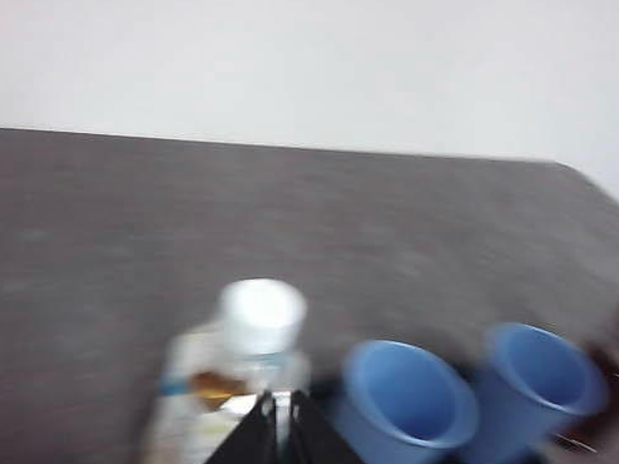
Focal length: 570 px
> Range to the white cap? (in millimeters) A rough figure will do. Say it as you would aloud.
two hundred thirty-six millimetres
> Depth estimate for the bottle located at (237, 356), please. (in millimeters) A rough figure will do. Say it as you would aloud.
two hundred forty-four millimetres
> What's the left-right separation from the fingertips to the white cap? (in millimeters) A rough figure will do. Say it as you would aloud.
left ten millimetres
